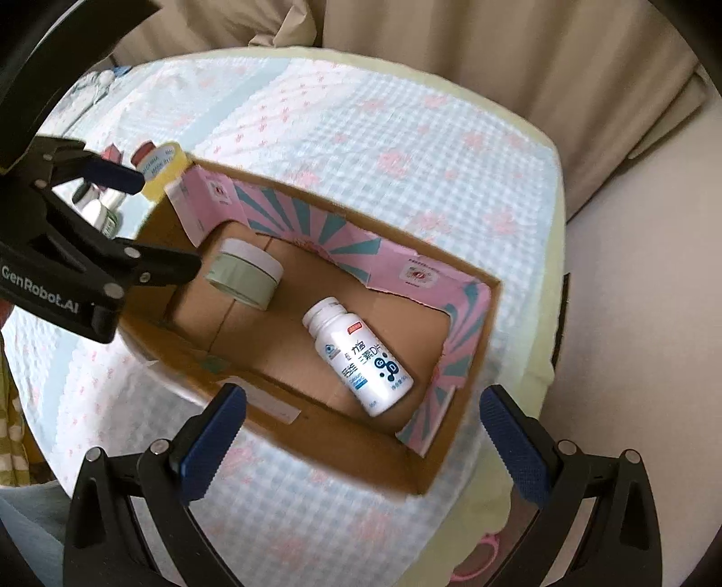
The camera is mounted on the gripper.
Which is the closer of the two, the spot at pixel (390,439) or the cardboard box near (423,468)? The cardboard box near (423,468).
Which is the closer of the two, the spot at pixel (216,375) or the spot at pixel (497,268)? The spot at pixel (216,375).
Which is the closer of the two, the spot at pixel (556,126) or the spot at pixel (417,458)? The spot at pixel (417,458).
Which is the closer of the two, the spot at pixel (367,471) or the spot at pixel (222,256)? The spot at pixel (367,471).
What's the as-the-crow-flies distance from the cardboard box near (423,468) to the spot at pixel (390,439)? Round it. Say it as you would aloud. Seven centimetres.
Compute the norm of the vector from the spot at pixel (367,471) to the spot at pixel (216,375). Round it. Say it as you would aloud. Fourteen centimetres.
